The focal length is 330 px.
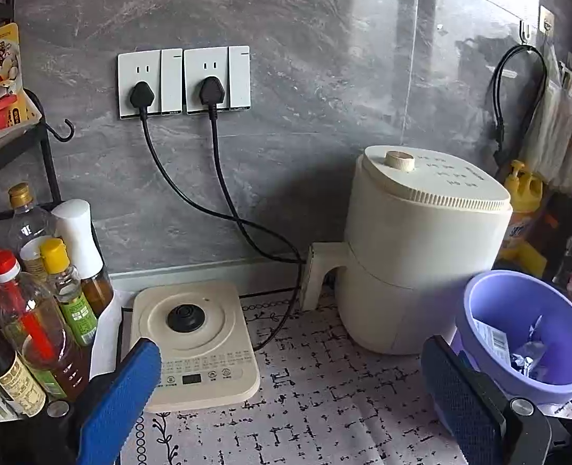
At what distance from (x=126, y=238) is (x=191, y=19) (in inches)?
13.20

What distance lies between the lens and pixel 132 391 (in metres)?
0.09

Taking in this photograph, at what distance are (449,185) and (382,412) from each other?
29.3cm

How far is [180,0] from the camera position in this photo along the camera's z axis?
326 mm

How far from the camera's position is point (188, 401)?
0.34m

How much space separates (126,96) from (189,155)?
12.4cm

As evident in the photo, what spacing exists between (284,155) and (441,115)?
0.977 feet

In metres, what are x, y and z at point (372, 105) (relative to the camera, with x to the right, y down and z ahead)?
(0.134, -0.199, 0.475)

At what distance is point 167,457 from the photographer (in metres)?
0.29

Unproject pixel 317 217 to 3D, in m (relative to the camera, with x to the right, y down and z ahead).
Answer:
(0.052, -0.025, 0.551)

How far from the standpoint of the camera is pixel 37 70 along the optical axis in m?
0.30

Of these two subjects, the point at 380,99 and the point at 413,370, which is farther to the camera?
the point at 380,99

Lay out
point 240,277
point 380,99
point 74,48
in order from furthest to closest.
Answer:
1. point 240,277
2. point 380,99
3. point 74,48

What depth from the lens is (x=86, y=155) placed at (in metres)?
0.39

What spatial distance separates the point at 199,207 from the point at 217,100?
0.509 ft

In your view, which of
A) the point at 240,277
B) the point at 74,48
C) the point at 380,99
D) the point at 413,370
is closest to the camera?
the point at 74,48

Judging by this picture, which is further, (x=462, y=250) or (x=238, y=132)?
(x=238, y=132)

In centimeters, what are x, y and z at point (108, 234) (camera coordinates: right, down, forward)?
(-27.6, 0.1, 45.8)

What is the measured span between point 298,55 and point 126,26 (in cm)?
23.5

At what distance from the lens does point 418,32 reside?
1.397 feet

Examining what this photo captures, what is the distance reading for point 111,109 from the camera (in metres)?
0.37

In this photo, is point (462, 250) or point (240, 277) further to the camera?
point (240, 277)

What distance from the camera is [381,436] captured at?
330mm
